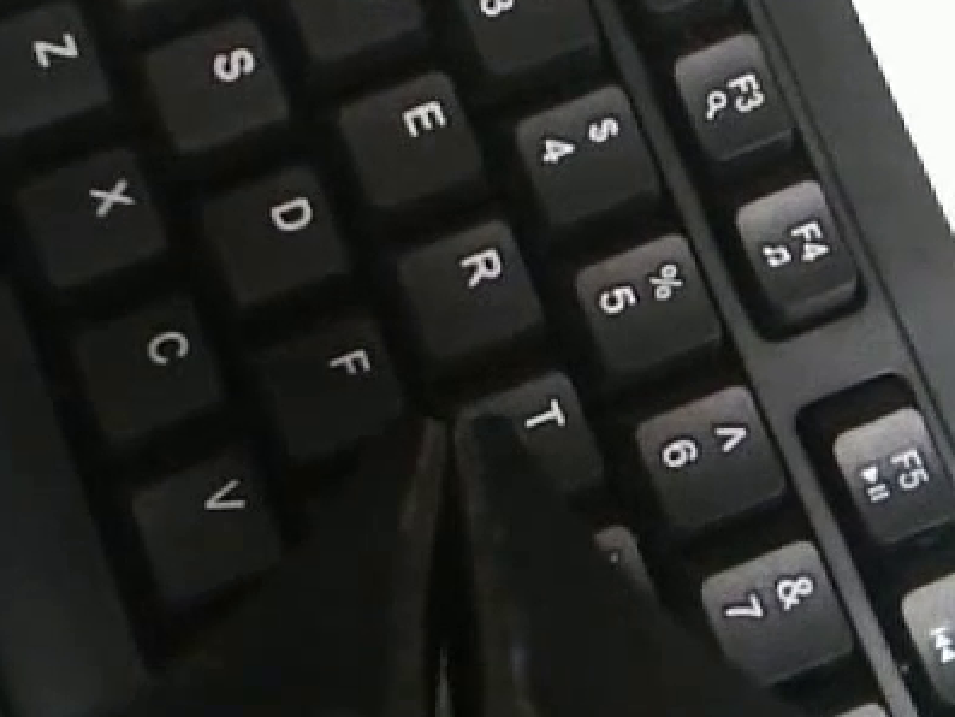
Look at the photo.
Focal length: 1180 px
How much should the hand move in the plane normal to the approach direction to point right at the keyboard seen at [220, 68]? Left by 2.6 centimeters, then up by 4.3 centimeters
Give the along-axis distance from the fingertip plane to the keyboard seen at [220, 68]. 3.8 centimeters
